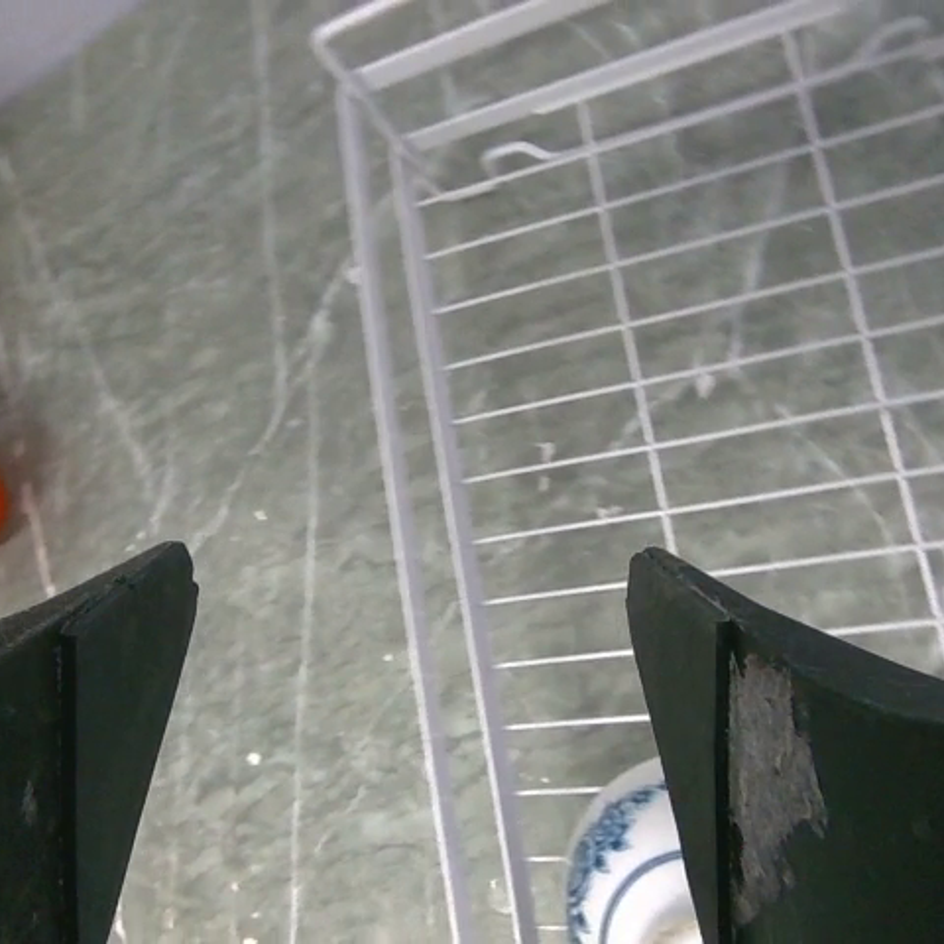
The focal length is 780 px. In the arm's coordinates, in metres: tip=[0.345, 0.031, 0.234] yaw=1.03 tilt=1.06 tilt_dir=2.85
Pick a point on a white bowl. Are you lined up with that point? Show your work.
White bowl: at (628, 895)
Spot straight below the gripper: (625, 562)
Gap right in the picture ≈ 0.014 m
Gap up in the picture ≈ -0.111 m
Picture right, in the arm's axes = (cos(yaw), sin(yaw)) = (cos(1.03), sin(1.03)) = (0.515, 0.857)
Picture up, in the arm's axes = (-sin(yaw), cos(yaw)) = (-0.857, 0.515)
Move = gap right · picture right + gap up · picture up = 0.014 · (0.515, 0.857) + (-0.111) · (-0.857, 0.515) = (0.102, -0.045) m
New position = tip + move = (0.345, 0.031) + (0.102, -0.045) = (0.447, -0.014) m
Distance to move = √(0.102² + (-0.045)²) = 0.111 m
Lined up (within 0.02 m)? 0.111 ≥ 0.02, so no
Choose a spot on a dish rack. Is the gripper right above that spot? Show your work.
Dish rack: at (724, 284)
Spot straight below the gripper: (625, 562)
Gap right in the picture ≈ 0.048 m
Gap up in the picture ≈ 0.126 m
Picture right, in the arm's axes = (cos(yaw), sin(yaw)) = (cos(1.03), sin(1.03)) = (0.515, 0.857)
Picture up, in the arm's axes = (-sin(yaw), cos(yaw)) = (-0.857, 0.515)
Move = gap right · picture right + gap up · picture up = 0.048 · (0.515, 0.857) + 0.126 · (-0.857, 0.515) = (-0.083, 0.106) m
New position = tip + move = (0.345, 0.031) + (-0.083, 0.106) = (0.262, 0.137) m
Distance to move = √((-0.083)² + 0.106²) = 0.135 m
Lined up (within 0.02 m)? 0.135 ≥ 0.02, so no
